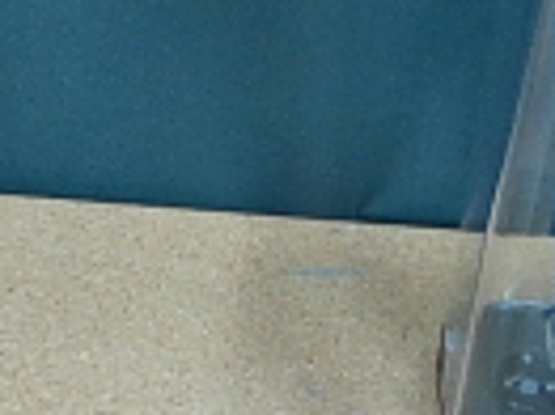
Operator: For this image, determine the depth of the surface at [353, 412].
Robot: 23.8 inches
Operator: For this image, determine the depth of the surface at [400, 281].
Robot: 26.8 inches
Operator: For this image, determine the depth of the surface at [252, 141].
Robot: 27.8 inches
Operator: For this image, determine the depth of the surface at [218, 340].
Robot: 25.2 inches
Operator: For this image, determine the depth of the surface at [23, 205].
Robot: 28.0 inches
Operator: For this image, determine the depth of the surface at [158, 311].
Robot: 25.7 inches
